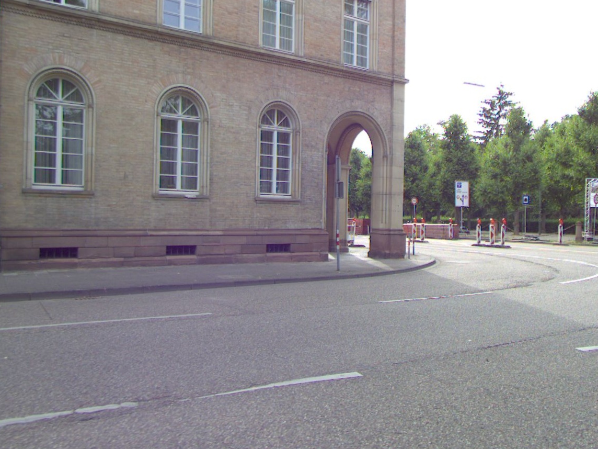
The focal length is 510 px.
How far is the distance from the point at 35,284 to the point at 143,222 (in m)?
3.89

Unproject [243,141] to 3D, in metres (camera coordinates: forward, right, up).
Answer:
(14.72, -1.61, 2.31)

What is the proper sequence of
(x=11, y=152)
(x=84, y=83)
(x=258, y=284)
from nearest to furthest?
(x=258, y=284), (x=11, y=152), (x=84, y=83)

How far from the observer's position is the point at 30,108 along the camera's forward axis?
11963 millimetres

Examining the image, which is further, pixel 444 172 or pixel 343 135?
pixel 444 172

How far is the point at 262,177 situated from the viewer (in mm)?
15344

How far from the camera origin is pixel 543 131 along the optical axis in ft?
189

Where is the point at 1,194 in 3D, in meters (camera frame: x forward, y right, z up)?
(11.48, -6.69, 0.64)

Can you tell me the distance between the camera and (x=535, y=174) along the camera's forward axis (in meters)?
42.6

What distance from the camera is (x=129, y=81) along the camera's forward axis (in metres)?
13.0

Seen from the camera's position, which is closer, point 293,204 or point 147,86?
point 147,86

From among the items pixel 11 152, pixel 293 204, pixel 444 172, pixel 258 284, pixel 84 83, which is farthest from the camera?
pixel 444 172

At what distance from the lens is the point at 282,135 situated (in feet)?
53.0

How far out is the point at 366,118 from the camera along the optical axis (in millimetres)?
17320

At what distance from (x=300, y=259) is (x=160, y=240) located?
4.17 metres

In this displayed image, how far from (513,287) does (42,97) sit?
11458 millimetres

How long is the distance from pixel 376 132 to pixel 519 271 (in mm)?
6495

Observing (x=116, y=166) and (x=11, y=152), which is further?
(x=116, y=166)

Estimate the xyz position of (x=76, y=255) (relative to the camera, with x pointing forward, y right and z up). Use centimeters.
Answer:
(1232, -534, -70)

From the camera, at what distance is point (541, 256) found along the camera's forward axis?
19.6 metres

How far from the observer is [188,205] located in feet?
45.7

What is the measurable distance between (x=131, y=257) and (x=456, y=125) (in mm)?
42593

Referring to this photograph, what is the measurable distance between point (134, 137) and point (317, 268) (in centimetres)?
567
